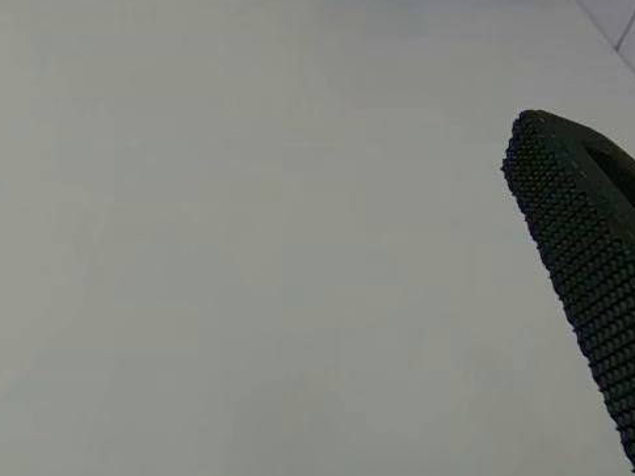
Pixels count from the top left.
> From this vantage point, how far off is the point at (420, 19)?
478 millimeters
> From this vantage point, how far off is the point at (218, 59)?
407 millimeters
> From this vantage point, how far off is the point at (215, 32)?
425 millimeters
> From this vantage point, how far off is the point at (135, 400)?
254 millimeters
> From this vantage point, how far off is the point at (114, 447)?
240 millimeters
